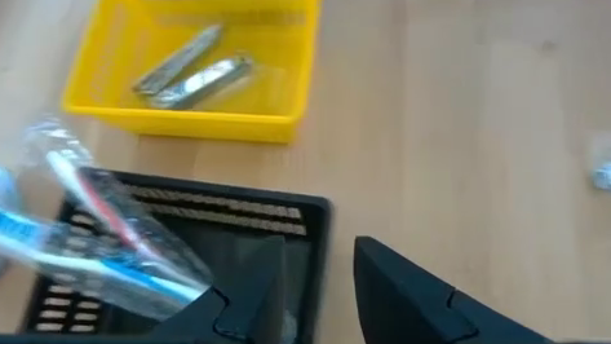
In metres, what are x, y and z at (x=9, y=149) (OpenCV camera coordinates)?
(-0.234, -0.018, 0.314)

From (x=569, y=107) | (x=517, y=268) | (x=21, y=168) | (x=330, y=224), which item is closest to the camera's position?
(x=330, y=224)

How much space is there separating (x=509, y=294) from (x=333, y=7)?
226 millimetres

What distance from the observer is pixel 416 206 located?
0.845ft

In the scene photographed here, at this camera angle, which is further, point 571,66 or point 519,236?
point 571,66

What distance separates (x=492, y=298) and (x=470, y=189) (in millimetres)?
63

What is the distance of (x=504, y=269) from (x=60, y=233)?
247 millimetres

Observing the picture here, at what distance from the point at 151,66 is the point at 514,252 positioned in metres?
0.276

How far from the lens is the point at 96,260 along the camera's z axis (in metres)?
0.215

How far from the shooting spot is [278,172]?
0.277 m

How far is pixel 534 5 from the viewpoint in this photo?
0.294 meters

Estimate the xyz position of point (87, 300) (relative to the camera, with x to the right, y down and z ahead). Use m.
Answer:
(-0.133, 0.078, 0.243)

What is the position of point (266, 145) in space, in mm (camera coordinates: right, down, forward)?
(-27, -18, 285)

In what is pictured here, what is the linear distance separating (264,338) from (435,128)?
0.749 feet

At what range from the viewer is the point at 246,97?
0.296 meters

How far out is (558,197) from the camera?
249 mm

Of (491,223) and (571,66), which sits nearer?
(491,223)

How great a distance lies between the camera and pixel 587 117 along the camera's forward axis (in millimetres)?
263

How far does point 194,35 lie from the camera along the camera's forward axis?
31.5 cm

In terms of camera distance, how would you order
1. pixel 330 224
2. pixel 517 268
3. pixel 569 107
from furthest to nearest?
pixel 569 107 → pixel 517 268 → pixel 330 224

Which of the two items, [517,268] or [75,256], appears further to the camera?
[517,268]

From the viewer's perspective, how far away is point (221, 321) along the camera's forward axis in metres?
0.061

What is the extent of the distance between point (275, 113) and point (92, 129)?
0.469 feet
